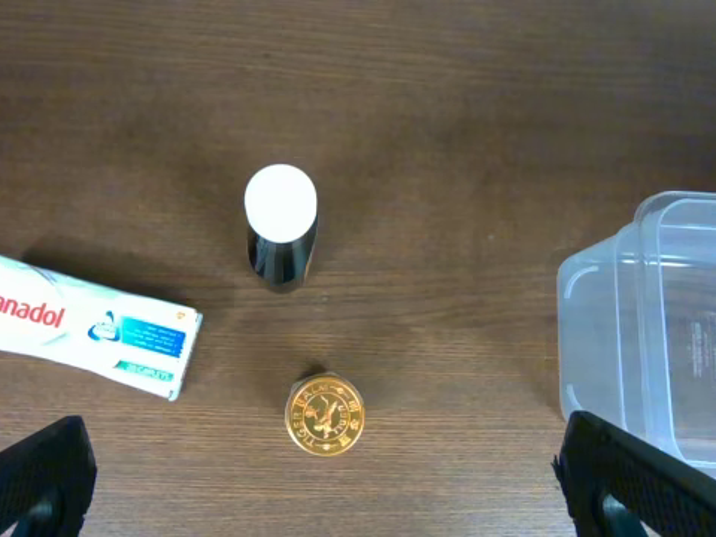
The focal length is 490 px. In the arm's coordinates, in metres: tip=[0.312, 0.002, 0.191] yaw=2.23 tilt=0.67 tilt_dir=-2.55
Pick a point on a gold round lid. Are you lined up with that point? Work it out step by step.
Gold round lid: pixel (324, 418)
Spot straight below the gripper: (311, 401)
Gap right in the picture ≈ 0.007 m
Gap up in the picture ≈ -0.008 m
Picture right, in the arm's axes = (cos(yaw), sin(yaw)) = (cos(2.23), sin(2.23)) = (-0.612, 0.790)
Picture up, in the arm's axes = (-sin(yaw), cos(yaw)) = (-0.790, -0.612)
Move = gap right · picture right + gap up · picture up = 0.007 · (-0.612, 0.790) + (-0.008) · (-0.790, -0.612) = (0.002, 0.010) m
Target = tip + move = (0.312, 0.002) + (0.002, 0.010) = (0.314, 0.012) m
Distance to move = √(0.002² + 0.010²) = 0.010 m
Lined up (within 0.02 m)? 0.010 < 0.02, so yes
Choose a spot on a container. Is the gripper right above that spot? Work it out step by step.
Container: pixel (682, 293)
Spot straight below the gripper: (311, 401)
Gap right in the picture ≈ 0.249 m
Gap up in the picture ≈ 0.070 m
Picture right, in the arm's axes = (cos(yaw), sin(yaw)) = (cos(2.23), sin(2.23)) = (-0.612, 0.790)
Picture up, in the arm's axes = (-sin(yaw), cos(yaw)) = (-0.790, -0.612)
Move = gap right · picture right + gap up · picture up = 0.249 · (-0.612, 0.790) + 0.070 · (-0.790, -0.612) = (-0.208, 0.154) m
Target = tip + move = (0.312, 0.002) + (-0.208, 0.154) = (0.104, 0.156) m
Distance to move = √((-0.208)² + 0.154²) = 0.259 m
Lined up (within 0.02 m)? 0.259 ≥ 0.02, so no
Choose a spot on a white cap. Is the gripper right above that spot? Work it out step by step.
White cap: pixel (281, 191)
Spot straight below the gripper: (311, 401)
Gap right in the picture ≈ -0.015 m
Gap up in the picture ≈ 0.087 m
Picture right, in the arm's axes = (cos(yaw), sin(yaw)) = (cos(2.23), sin(2.23)) = (-0.612, 0.790)
Picture up, in the arm's axes = (-sin(yaw), cos(yaw)) = (-0.790, -0.612)
Move = gap right · picture right + gap up · picture up = -0.015 · (-0.612, 0.790) + 0.087 · (-0.790, -0.612) = (-0.060, -0.065) m
Target = tip + move = (0.312, 0.002) + (-0.060, -0.065) = (0.252, -0.063) m
Distance to move = √((-0.060)² + (-0.065)²) = 0.088 m
Lined up (within 0.02 m)? 0.088 ≥ 0.02, so no
